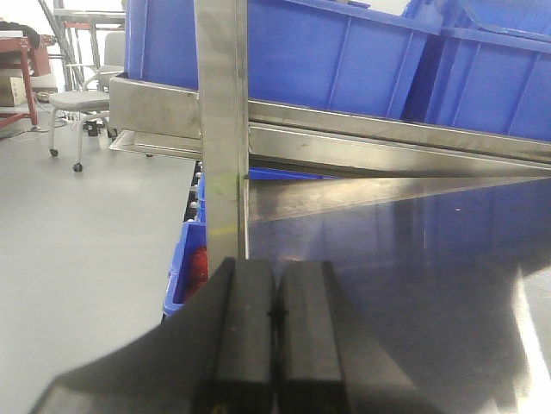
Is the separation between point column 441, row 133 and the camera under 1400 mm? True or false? True.
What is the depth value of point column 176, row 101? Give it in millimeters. ~599 mm.
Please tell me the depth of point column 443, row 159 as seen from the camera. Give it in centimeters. ~63.8 cm.
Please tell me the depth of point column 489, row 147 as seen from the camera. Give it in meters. ~0.675 m.
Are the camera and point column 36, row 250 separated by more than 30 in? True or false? True.
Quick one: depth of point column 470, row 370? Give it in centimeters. ~27.5 cm.
